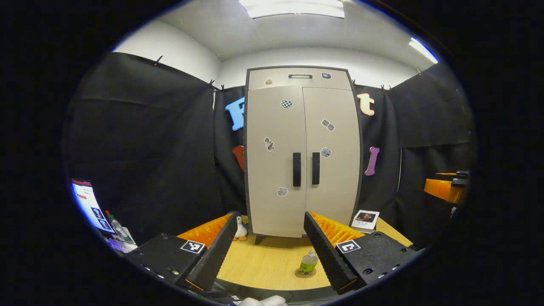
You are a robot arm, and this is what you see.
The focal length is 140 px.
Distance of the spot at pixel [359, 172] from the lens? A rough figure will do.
49 cm

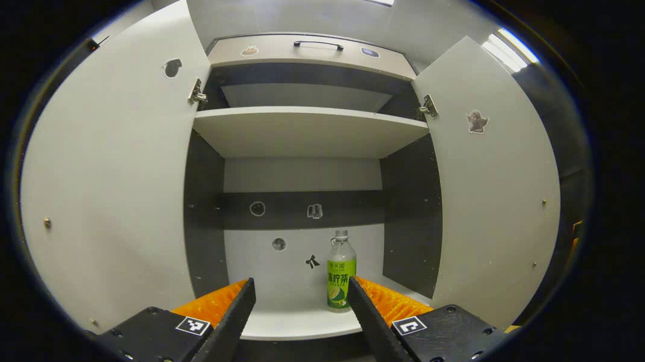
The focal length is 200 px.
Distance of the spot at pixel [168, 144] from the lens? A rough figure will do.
19 cm

